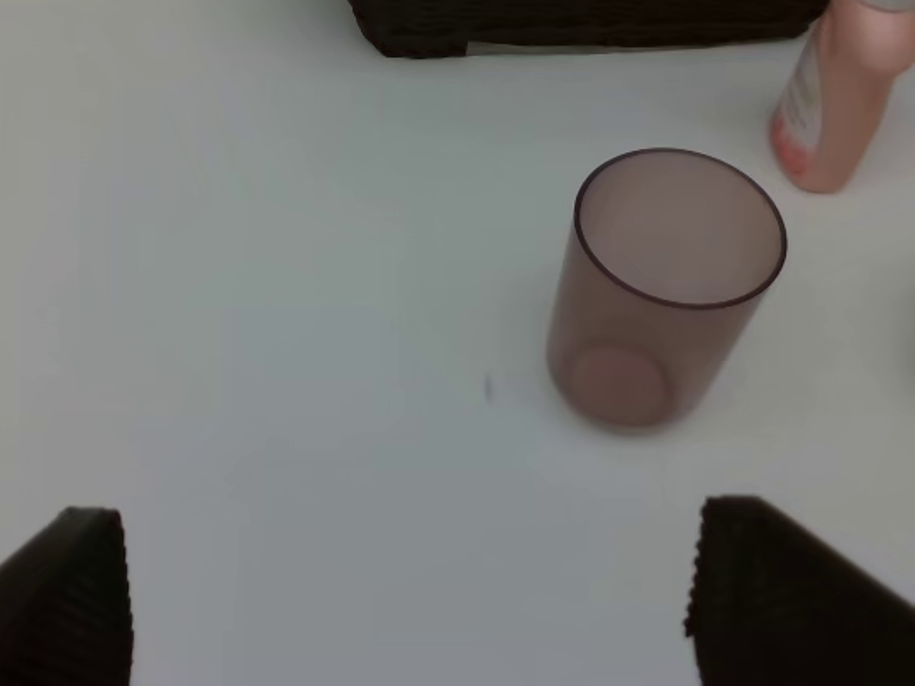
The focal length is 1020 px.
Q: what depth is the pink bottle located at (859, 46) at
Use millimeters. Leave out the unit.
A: 419
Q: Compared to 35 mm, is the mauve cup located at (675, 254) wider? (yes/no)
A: Yes
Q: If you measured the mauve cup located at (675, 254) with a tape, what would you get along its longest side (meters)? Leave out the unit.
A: 0.105
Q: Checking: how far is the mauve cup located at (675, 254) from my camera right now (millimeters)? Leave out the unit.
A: 377
